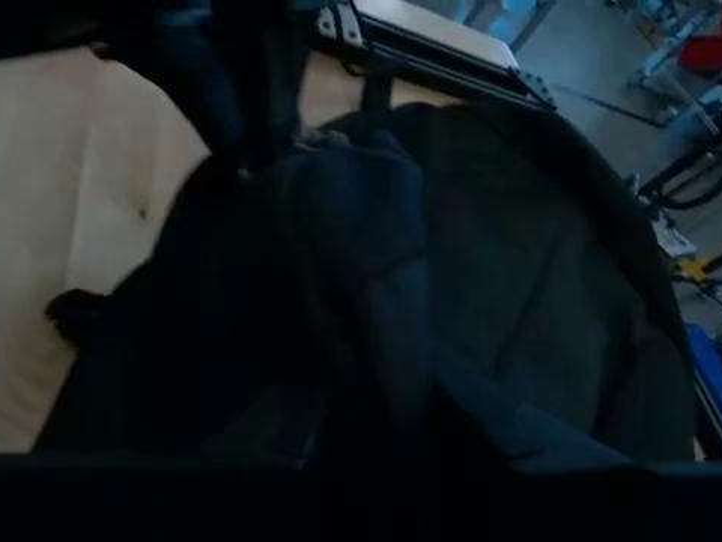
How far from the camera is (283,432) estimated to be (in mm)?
63

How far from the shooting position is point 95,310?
0.828ft

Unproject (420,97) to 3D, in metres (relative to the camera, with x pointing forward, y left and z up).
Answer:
(0.564, -0.067, 0.198)

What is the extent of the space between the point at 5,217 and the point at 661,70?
427.7 centimetres

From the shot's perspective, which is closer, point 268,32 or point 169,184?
point 268,32

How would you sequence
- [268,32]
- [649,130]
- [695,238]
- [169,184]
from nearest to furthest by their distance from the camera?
[268,32] → [169,184] → [695,238] → [649,130]

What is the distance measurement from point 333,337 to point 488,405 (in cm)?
3.1

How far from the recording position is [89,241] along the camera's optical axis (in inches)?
10.89

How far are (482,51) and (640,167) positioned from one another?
2.776 m

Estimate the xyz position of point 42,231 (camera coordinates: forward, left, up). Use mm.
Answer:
(266, 183, 23)

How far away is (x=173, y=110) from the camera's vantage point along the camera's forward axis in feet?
1.198

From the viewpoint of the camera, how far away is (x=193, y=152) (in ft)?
1.155

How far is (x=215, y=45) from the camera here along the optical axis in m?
0.169

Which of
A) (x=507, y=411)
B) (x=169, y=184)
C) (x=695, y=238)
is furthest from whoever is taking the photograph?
(x=695, y=238)

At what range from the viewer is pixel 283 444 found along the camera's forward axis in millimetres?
60

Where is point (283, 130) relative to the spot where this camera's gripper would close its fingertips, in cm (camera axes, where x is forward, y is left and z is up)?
(7.4, 3.1, 7.2)

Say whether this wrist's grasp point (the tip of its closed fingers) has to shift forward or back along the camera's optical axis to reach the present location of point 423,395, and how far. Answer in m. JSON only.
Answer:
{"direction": "back", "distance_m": 0.024}

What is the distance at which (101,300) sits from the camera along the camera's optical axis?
0.853ft

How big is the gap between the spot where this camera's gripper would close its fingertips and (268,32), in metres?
0.113

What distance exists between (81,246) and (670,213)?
313.0cm

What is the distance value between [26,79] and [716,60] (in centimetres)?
391.0

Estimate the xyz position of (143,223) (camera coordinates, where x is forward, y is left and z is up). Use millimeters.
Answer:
(301, 138, 30)

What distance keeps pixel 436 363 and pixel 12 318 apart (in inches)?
9.44

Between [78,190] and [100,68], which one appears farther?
[100,68]

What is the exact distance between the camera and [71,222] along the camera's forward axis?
27.7cm

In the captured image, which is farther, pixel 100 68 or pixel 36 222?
pixel 100 68

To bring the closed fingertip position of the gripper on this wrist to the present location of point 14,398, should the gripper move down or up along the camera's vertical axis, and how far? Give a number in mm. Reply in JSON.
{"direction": "down", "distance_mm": 41}
